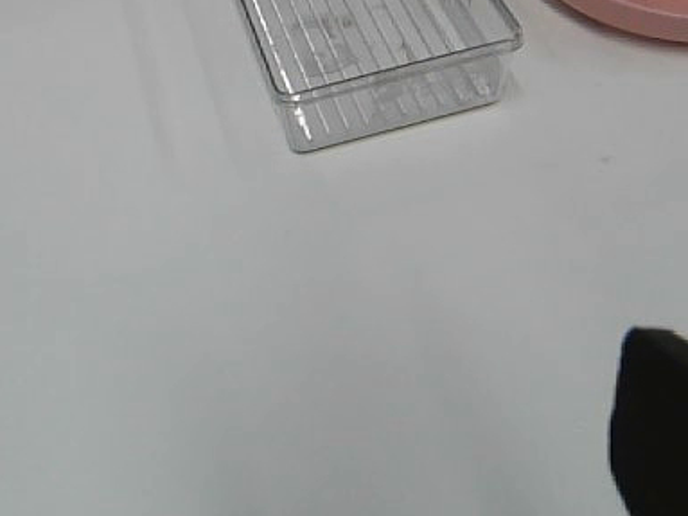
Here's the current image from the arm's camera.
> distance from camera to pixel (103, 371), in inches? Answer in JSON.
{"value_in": 15.7}
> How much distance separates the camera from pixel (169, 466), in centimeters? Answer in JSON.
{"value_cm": 37.5}
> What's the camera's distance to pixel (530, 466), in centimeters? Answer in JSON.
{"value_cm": 37.2}
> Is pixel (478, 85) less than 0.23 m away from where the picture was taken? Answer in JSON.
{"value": false}
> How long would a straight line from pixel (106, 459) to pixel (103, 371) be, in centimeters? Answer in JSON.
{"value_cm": 4.1}
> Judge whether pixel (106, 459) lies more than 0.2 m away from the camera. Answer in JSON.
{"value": true}
